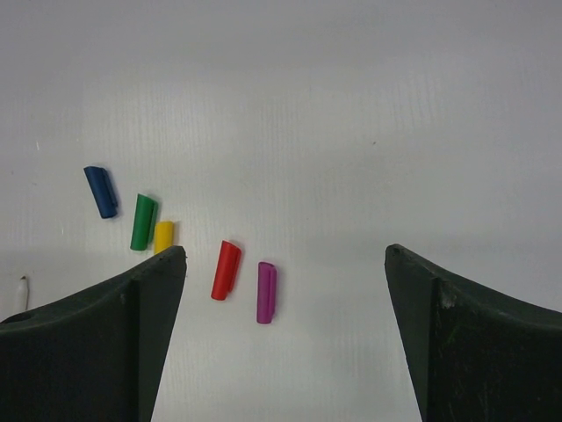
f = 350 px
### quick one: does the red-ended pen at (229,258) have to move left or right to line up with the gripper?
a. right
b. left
a. right

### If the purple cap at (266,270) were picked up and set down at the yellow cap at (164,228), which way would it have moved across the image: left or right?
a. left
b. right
a. left

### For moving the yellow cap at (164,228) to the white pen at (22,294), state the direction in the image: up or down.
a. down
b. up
a. down

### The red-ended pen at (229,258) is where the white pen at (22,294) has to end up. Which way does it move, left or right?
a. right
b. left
a. right

